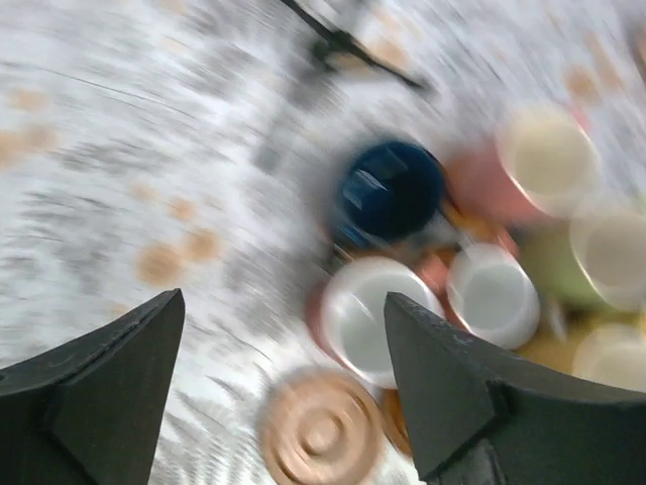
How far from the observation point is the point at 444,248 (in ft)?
1.447

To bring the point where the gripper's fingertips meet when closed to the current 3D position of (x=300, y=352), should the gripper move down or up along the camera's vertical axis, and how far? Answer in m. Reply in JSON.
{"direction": "down", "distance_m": 0.079}

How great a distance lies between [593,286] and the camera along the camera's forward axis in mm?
348

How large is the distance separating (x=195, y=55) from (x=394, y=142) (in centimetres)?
22.4

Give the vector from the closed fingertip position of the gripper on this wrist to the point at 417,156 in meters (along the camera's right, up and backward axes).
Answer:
(0.089, 0.089, -0.205)

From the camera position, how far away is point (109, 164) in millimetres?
384

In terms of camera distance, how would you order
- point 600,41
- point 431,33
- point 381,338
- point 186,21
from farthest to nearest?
point 600,41 > point 431,33 > point 186,21 > point 381,338

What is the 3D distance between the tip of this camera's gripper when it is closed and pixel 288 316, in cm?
25.4

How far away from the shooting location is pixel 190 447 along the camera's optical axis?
14.14 inches

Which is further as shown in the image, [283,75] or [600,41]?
[600,41]

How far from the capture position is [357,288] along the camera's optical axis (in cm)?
31.1

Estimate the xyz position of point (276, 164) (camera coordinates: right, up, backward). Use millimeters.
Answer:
(-46, 76, -419)

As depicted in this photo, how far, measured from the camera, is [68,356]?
0.084m

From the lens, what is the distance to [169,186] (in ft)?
1.289

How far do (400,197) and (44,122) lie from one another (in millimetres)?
328

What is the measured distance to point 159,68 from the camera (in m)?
0.410

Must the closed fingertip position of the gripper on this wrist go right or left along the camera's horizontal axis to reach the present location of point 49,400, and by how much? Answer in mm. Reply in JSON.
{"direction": "left", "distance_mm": 28}

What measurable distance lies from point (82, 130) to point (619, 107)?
0.577 metres

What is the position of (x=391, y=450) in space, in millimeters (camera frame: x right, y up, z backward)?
(61, -189, -397)

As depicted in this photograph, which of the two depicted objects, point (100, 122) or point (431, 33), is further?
point (431, 33)

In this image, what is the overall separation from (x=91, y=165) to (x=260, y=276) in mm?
186

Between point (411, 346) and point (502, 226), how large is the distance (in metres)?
0.326

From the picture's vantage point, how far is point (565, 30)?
523 mm

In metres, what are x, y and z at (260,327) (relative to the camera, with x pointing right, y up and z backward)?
(-0.057, -0.077, -0.390)

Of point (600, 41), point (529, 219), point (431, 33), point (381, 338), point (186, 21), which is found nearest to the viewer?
point (381, 338)

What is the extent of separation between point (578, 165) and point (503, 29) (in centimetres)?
22.4
